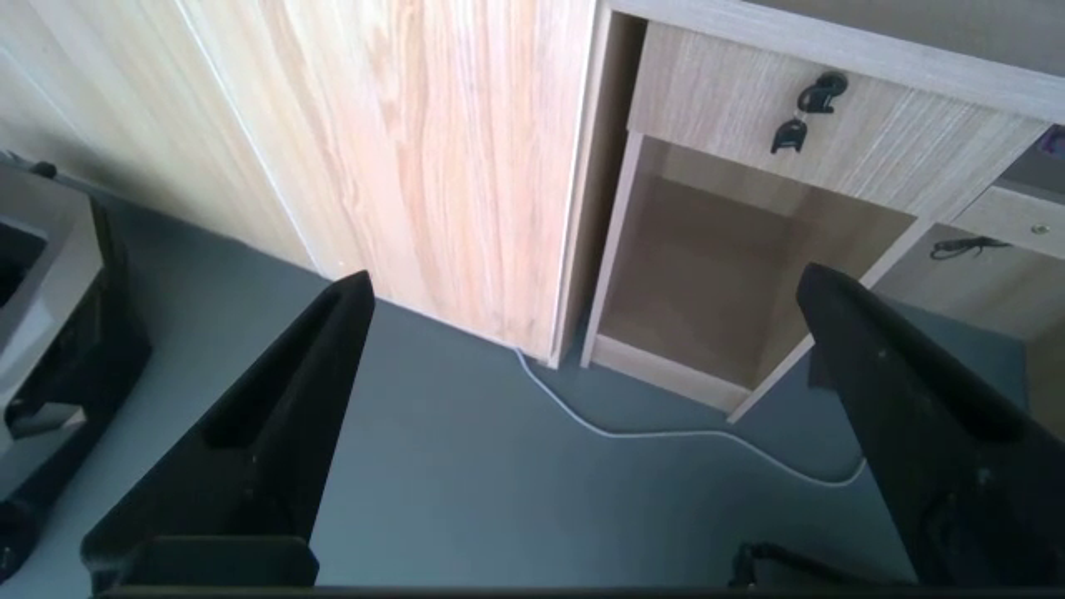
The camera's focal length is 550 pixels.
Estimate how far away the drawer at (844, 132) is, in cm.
44.7
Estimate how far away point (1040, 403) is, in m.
0.993
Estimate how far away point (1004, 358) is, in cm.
105.8
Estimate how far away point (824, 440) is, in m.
0.993
